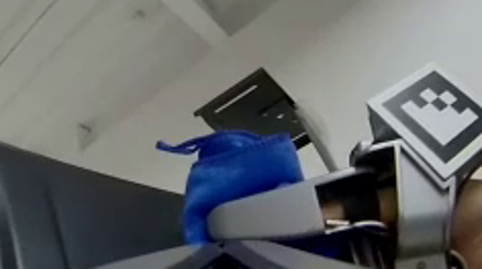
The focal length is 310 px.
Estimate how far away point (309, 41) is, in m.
1.280
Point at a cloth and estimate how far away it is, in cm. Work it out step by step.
Position in the image: (244, 182)
Edge pixels: (184, 192), (298, 159)
Size in the image = sqrt((298 - 184)**2 + (192 - 159)**2) = 119 px
Actual size ~ 8.0 cm
Distance from the camera = focal length * actual size / size in the image = 310 * 8.0 / 119 = 20.8 cm
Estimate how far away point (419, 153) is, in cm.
14.1
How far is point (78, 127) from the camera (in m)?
1.866
